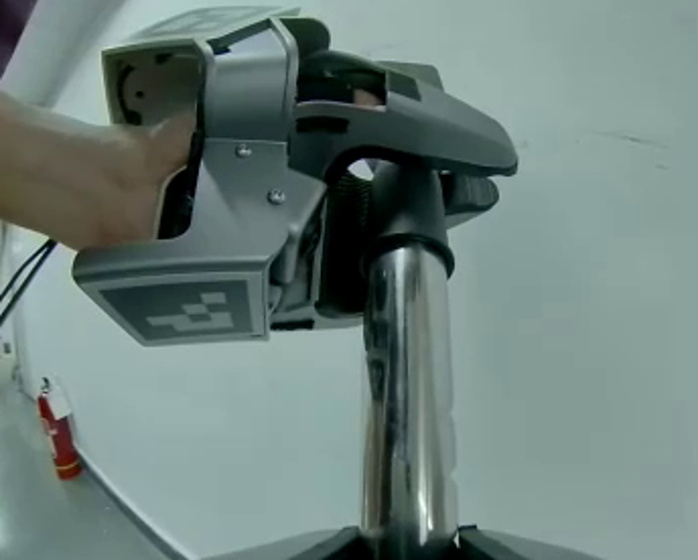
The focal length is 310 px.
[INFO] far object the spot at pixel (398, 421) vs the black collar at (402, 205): the black collar at (402, 205)
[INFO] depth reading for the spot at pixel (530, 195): 25.7 cm
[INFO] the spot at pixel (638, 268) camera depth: 20.0 cm
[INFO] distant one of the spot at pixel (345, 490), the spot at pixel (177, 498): the spot at pixel (177, 498)
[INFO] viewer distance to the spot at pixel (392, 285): 11.3 cm
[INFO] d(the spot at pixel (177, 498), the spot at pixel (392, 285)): 67.3 cm
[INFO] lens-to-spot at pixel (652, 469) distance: 16.1 cm
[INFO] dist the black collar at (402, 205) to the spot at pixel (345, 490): 32.9 cm
